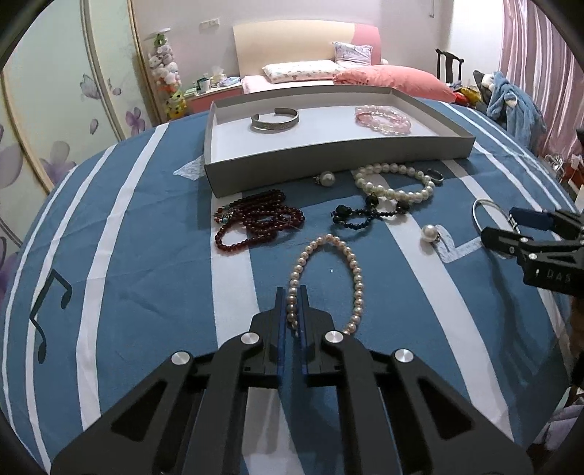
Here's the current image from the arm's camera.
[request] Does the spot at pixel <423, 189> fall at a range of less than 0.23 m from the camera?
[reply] yes
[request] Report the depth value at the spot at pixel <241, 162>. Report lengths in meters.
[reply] about 0.164 m
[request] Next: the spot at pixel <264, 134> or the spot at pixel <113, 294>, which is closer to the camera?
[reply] the spot at pixel <113, 294>
